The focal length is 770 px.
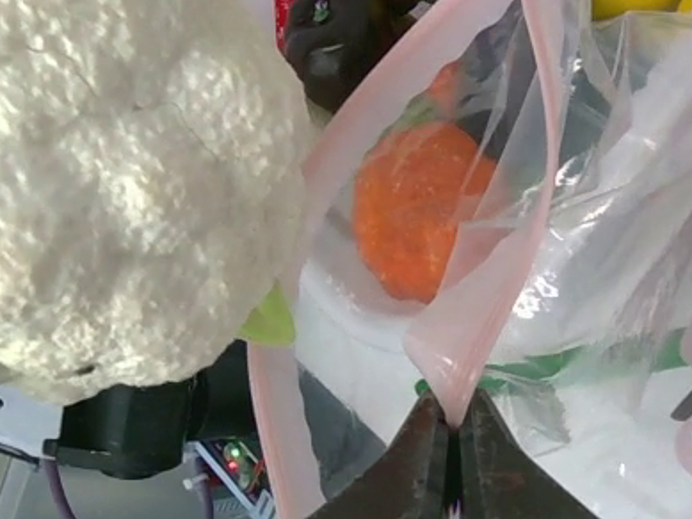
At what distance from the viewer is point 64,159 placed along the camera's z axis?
137 millimetres

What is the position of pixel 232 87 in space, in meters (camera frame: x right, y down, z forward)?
(-0.020, -0.031, 0.147)

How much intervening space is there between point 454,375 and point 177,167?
0.204ft

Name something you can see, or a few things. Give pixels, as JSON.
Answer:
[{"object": "pink zipper strip", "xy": [548, 41]}]

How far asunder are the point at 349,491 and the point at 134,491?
2.194 feet

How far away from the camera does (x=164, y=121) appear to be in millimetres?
144

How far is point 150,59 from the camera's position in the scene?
14.1cm

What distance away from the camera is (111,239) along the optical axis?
14.2 centimetres

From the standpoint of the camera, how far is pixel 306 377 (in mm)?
560

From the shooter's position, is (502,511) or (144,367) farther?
(144,367)

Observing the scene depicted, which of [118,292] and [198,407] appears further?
[198,407]

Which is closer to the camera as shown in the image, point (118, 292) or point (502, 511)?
point (502, 511)

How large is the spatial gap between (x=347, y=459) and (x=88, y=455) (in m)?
0.166

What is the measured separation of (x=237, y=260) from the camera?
0.156 metres

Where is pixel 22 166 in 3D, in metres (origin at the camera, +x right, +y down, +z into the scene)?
(-0.052, -0.015, 0.134)

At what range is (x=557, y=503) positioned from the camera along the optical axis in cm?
8.4

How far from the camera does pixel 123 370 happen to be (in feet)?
0.508

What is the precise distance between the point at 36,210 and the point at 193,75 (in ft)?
0.118
